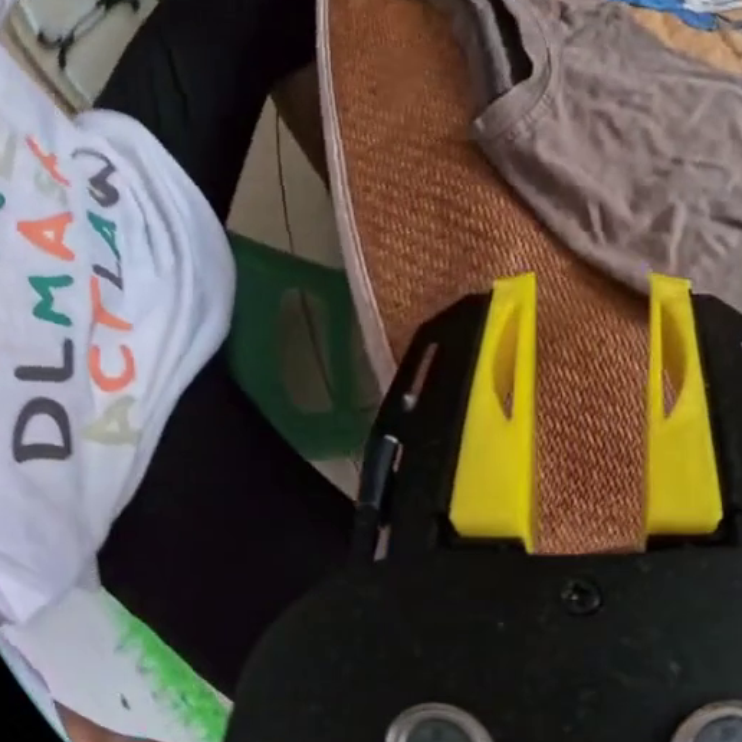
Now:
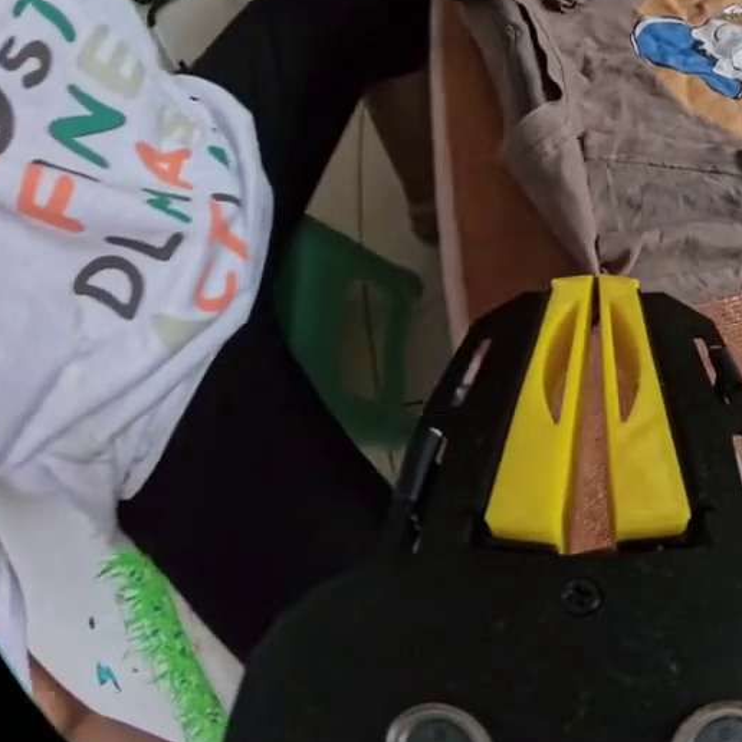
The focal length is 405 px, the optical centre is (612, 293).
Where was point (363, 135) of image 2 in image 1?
[279, 137]
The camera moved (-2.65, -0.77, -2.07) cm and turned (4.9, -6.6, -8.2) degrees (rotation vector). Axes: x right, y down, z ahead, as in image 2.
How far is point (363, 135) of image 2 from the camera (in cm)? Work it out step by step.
Same point in image 1: (279, 137)
Lens distortion: too large to triangulate
Depth by eye ≈ 115.9 cm
